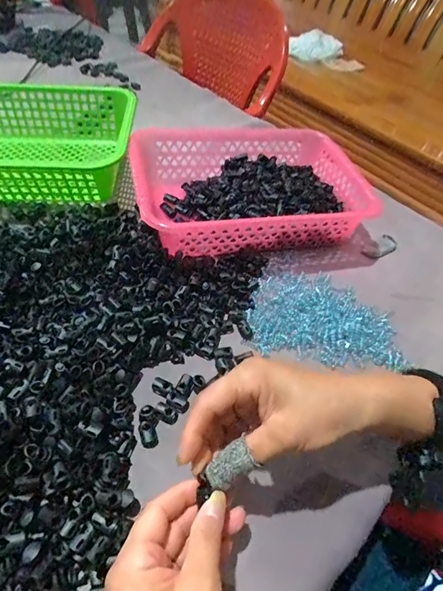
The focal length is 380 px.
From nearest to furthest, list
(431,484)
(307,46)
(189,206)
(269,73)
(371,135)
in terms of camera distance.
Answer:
(431,484)
(189,206)
(269,73)
(371,135)
(307,46)

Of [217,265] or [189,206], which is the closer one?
[217,265]

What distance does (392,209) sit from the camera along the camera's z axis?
608mm

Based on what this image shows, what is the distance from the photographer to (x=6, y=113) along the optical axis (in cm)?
61.6

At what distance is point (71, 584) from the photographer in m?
0.267

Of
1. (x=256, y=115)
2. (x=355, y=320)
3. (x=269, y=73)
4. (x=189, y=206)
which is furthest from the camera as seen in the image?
(x=269, y=73)

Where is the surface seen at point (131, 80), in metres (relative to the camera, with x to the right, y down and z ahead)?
(-0.200, -0.475, 0.841)

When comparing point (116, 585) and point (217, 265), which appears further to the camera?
point (217, 265)

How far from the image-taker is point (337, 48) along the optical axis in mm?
2060

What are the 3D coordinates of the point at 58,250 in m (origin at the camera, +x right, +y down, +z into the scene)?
(-0.187, -0.052, 0.436)

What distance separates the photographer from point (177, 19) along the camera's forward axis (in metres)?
1.039

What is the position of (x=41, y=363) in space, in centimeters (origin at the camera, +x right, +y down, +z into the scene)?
(-16.8, 6.3, 35.4)

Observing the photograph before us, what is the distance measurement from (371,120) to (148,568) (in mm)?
1857

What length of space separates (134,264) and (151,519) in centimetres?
28.0

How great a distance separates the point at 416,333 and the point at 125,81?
2.534ft

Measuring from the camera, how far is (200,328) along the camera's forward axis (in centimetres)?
41.7

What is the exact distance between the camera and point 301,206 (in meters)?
0.501

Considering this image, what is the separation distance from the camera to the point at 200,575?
8.43 inches

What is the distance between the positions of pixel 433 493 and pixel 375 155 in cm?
125.9

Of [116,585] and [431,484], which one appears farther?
[431,484]

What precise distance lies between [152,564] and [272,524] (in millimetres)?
124

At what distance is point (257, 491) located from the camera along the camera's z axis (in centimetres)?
32.4

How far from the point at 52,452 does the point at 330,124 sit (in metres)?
1.446
